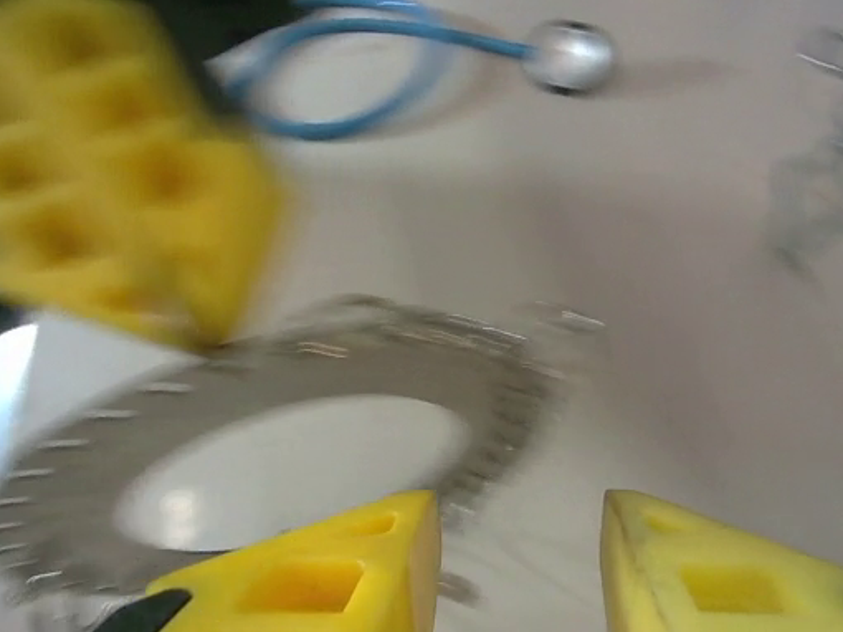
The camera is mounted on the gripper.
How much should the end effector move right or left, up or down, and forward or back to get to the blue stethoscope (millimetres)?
30 mm to the right, 21 mm up and 348 mm forward in the hand's frame.
